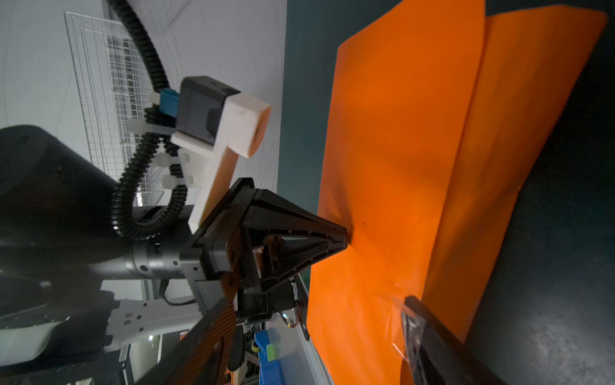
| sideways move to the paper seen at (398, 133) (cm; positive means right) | +5.3 |
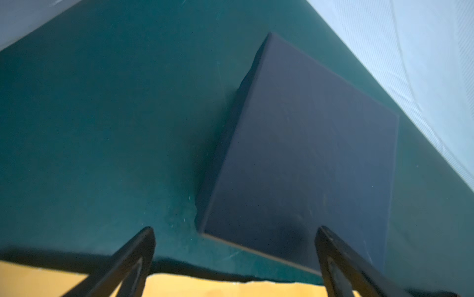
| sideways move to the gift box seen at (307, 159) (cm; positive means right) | +4.7 |
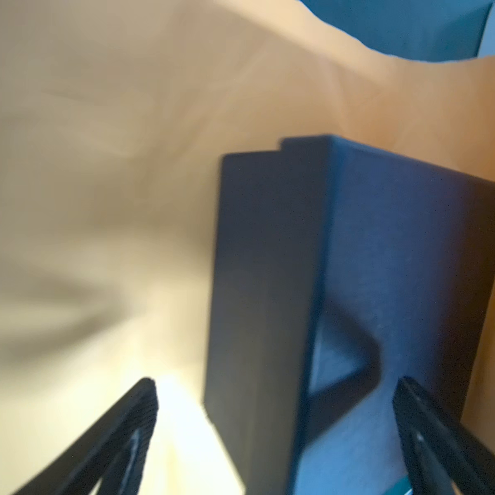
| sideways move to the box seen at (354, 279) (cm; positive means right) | +2.3 |
